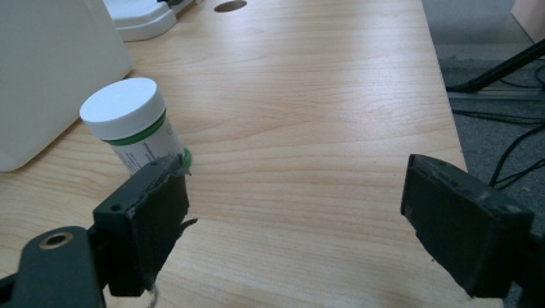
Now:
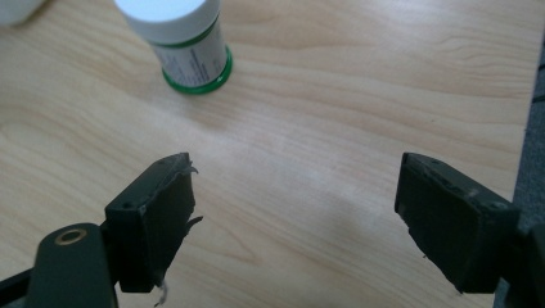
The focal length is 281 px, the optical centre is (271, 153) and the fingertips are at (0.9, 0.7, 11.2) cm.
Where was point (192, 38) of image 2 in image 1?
[142, 130]
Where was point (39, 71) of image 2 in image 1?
[24, 200]
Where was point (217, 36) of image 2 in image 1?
[169, 133]
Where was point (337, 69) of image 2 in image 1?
[281, 144]
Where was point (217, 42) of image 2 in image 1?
[170, 138]
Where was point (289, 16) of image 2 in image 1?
[237, 117]
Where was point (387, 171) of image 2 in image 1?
[343, 214]
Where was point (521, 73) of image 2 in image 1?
[438, 112]
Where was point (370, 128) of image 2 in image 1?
[318, 181]
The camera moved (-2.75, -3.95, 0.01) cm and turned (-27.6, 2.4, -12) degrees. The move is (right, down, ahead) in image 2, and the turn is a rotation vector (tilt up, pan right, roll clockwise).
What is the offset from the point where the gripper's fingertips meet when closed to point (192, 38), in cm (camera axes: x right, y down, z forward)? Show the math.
Same point in image 1: (142, 130)
Lens distortion: small
Without the rotation = (142, 130) rotated by (27.6, -2.4, 12) degrees = (124, -63)
Disparity in y = -63 - 38 = -101 px
Pixels from centre = -63 - 153 = -216 px
Depth = (focal length × move down - pixels from centre × move ahead) / disparity = (281 × (-3.95) - (-216) × 0.01) / (-101) = (-1109.95 - (-2.16)) / (-101) = -1107.79 / (-101) = 11.0 cm
Right of the camera = (x - centre x) × depth / focal length = (192 - 271) × 11.0 / 281 = -3.1 cm
Down from the camera = (y - centre y) × depth / focal length = (38 - 153) × 11.0 / 281 = -4.5 cm
From the fingertips = (right, down, depth) - fingertips = (-3.1, -4.5, 11.0) - (0.9, 0.7, 11.2) = (-4.0, -5.2, -0.2) cm
Between the fingers? no
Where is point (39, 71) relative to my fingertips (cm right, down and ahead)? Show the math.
Same point in image 1: (24, 200)
Lens distortion: small
Without the rotation = (24, 200) rotated by (27.6, -2.4, 12) degrees = (-11, -2)
Disparity in y = -2 - 71 = -73 px
Pixels from centre = -2 - 153 = -155 px
Depth = (focal length × move down - pixels from centre × move ahead) / disparity = (281 × (-3.95) - (-155) × 0.01) / (-73) = (-1109.95 - (-1.55)) / (-73) = -1108.4 / (-73) = 15.2 cm
Right of the camera ≈ -12.8 cm
Down from the camera ≈ -4.5 cm
From the fingertips = (right, down, depth) - fingertips = (-12.8, -4.5, 15.2) - (0.9, 0.7, 11.2) = (-13.7, -5.2, 4.0) cm
Between the fingers? no
